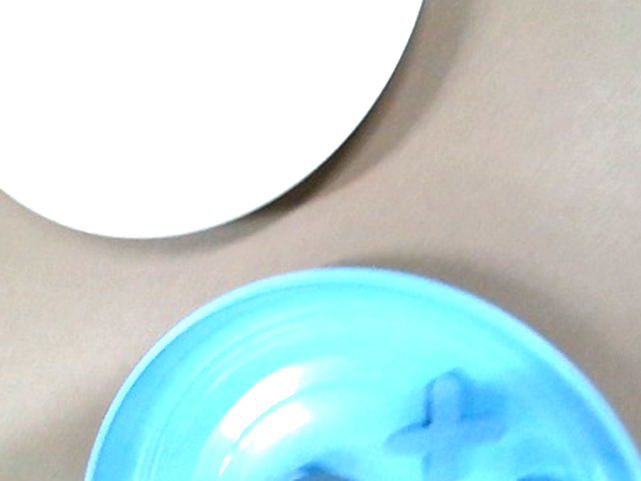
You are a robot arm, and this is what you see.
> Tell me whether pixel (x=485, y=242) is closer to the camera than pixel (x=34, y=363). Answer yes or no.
yes
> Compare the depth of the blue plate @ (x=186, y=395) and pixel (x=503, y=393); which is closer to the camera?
Pixel (x=503, y=393) is closer to the camera.
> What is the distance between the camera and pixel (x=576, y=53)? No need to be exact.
Roughly 9 in.
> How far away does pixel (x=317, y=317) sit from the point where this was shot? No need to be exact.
It's about 9 in away.
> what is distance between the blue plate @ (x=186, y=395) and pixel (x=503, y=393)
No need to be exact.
5 in
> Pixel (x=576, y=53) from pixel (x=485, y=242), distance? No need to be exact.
Looks like 3 in.
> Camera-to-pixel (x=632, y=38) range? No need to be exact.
Looks like 8 in.
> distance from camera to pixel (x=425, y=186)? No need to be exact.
Looks like 9 in.
